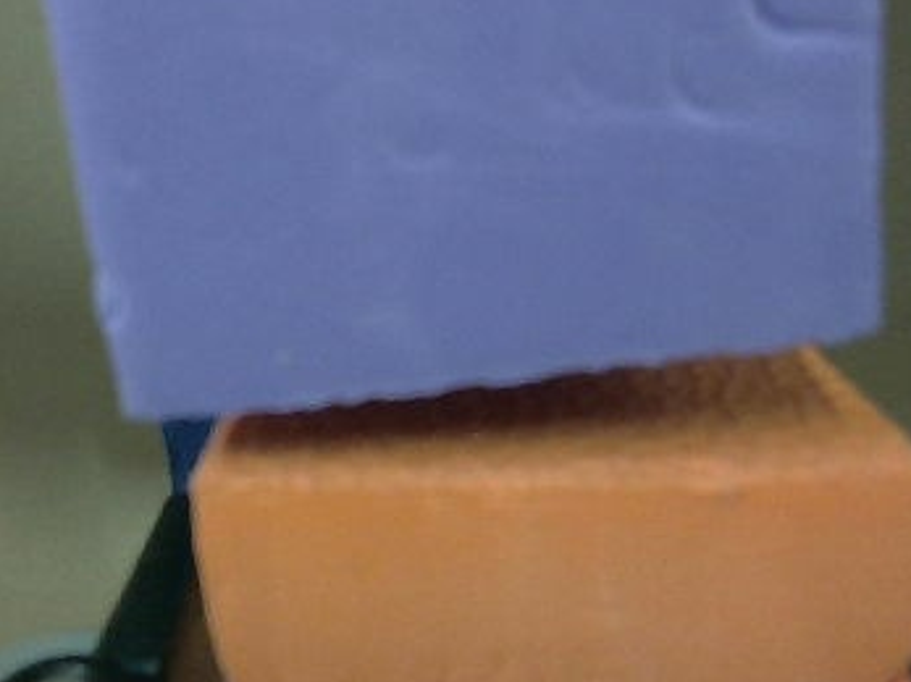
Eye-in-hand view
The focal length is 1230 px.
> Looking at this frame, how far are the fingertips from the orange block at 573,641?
6.1 cm
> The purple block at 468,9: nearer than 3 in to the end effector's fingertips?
No
